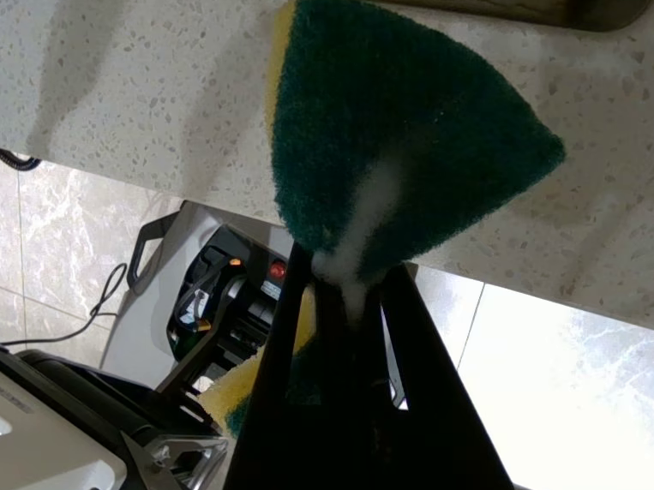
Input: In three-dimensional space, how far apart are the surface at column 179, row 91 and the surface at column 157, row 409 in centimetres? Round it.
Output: Approximately 63cm.
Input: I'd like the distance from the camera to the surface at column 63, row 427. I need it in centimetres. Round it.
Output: Approximately 40cm.
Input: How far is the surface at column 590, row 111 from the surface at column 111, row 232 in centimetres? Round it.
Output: Approximately 134cm.
